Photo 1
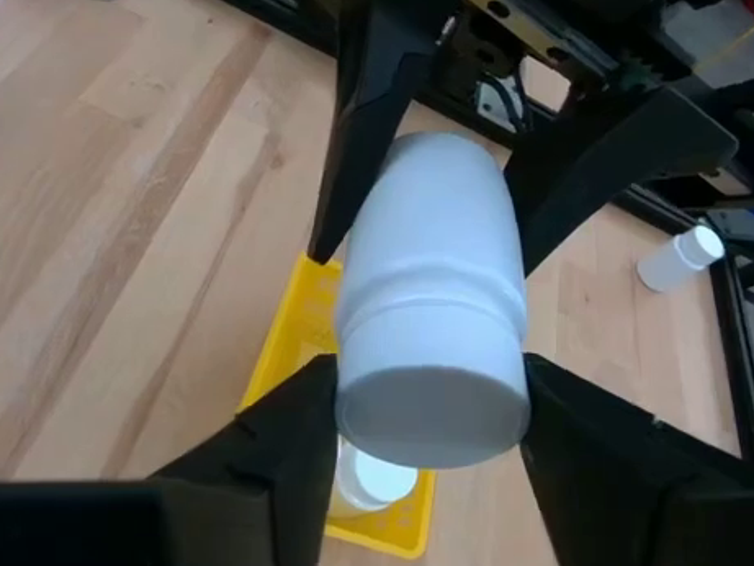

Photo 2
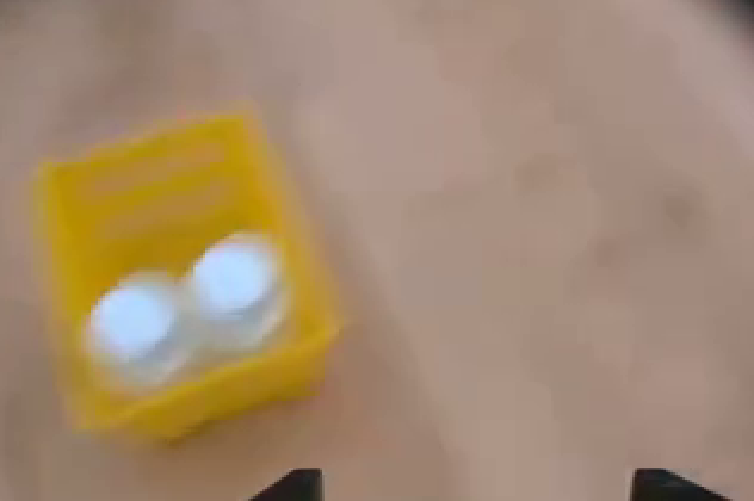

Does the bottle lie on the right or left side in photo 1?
right
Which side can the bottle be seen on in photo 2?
left
